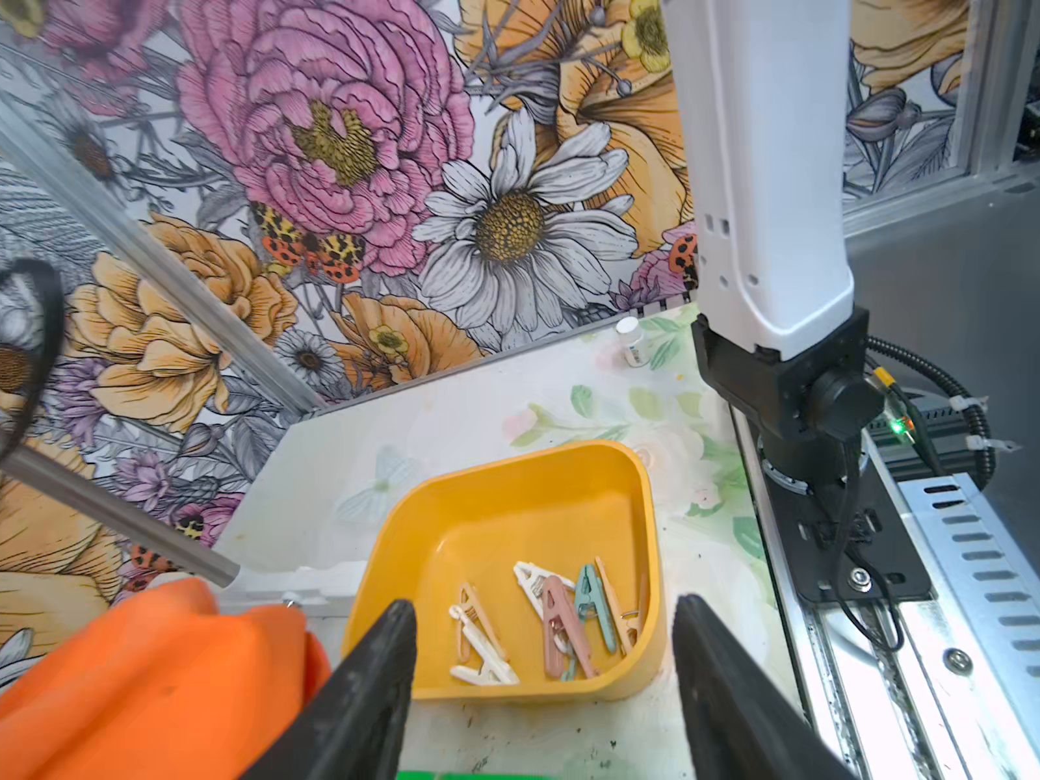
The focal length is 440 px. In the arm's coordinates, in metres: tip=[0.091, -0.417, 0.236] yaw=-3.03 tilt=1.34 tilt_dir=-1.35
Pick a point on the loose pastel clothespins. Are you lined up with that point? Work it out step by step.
Loose pastel clothespins: at (558, 628)
Where the gripper would land if lowered straight down: below the image
Offset right in the image ≈ -0.095 m
Offset up in the image ≈ 0.088 m
Image right, in the arm's axes = (cos(yaw), sin(yaw)) = (cos(-3.03), sin(-3.03)) = (-0.994, -0.111)
Image up, in the arm's axes = (-sin(yaw), cos(yaw)) = (0.111, -0.994)
Move = offset right × image right + offset up × image up = -0.095 × (-0.994, -0.111) + 0.088 × (0.111, -0.994) = (0.104, -0.077) m
Target = tip + move = (0.091, -0.417) + (0.104, -0.077) = (0.195, -0.494) m
Distance to move = √(0.104² + (-0.077)²) = 0.129 m
Lined up (within 0.02 m)? 0.129 ≥ 0.02, so no
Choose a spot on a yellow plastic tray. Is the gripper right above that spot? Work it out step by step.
Yellow plastic tray: at (513, 486)
Where the gripper would land if lowered straight down: below the image
Offset right in the image ≈ -0.128 m
Offset up in the image ≈ 0.199 m
Image right, in the arm's axes = (cos(yaw), sin(yaw)) = (cos(-3.03), sin(-3.03)) = (-0.994, -0.111)
Image up, in the arm's axes = (-sin(yaw), cos(yaw)) = (0.111, -0.994)
Move = offset right × image right + offset up × image up = -0.128 × (-0.994, -0.111) + 0.199 × (0.111, -0.994) = (0.149, -0.184) m
Target = tip + move = (0.091, -0.417) + (0.149, -0.184) = (0.240, -0.601) m
Distance to move = √(0.149² + (-0.184)²) = 0.237 m
Lined up (within 0.02 m)? 0.237 ≥ 0.02, so no
